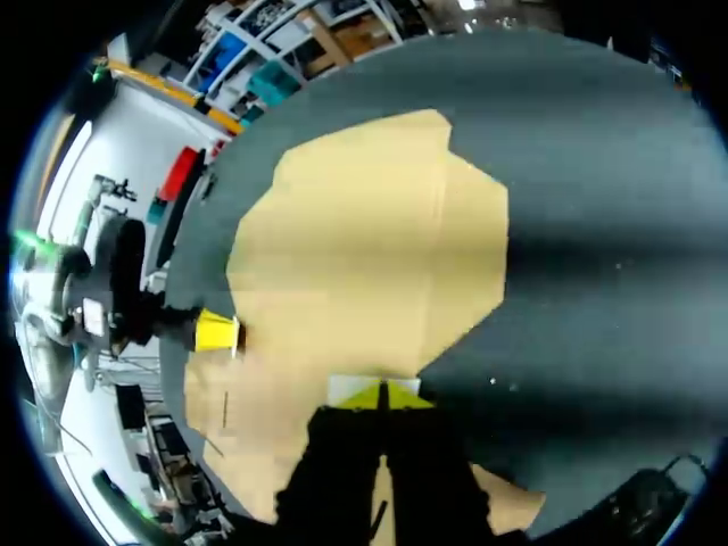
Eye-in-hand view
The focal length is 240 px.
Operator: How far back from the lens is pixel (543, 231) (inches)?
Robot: 3.9 in
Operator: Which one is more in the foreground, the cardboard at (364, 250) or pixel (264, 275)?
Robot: the cardboard at (364, 250)
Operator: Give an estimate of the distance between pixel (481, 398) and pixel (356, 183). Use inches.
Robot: 6.3 in
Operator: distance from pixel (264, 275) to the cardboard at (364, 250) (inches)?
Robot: 4.2 in
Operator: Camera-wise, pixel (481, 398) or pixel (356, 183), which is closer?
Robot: pixel (481, 398)
